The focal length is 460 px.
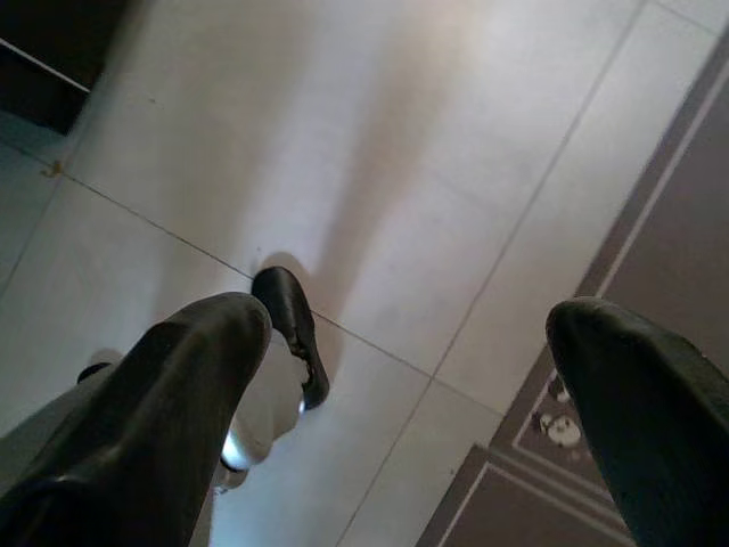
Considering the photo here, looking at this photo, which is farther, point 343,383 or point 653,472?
point 343,383

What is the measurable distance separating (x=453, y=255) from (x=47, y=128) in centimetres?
56.6

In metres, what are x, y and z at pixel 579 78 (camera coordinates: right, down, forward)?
(0.278, -0.247, 0.597)

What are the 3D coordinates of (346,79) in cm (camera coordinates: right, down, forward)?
(-2.4, -24.7, 60.1)

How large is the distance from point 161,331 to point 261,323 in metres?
0.030

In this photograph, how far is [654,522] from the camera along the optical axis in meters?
0.070

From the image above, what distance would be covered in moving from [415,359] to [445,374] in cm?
4.7

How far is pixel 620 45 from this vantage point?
59.3cm

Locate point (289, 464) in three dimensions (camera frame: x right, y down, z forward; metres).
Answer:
(-0.103, 0.270, 0.634)

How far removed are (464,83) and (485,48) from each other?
0.053m

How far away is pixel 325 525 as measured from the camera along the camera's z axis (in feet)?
2.093

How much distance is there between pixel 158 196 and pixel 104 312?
18.0 cm

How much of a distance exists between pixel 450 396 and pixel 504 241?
22.2 cm

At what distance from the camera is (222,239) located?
62.5 cm

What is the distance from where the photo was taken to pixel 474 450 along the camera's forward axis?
606 millimetres

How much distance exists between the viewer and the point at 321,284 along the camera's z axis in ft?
2.060

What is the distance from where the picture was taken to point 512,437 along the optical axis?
1.971ft

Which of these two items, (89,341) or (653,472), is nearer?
(653,472)

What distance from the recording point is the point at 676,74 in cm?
59.5

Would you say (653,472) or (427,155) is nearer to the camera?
(653,472)

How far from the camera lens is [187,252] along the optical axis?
628 millimetres
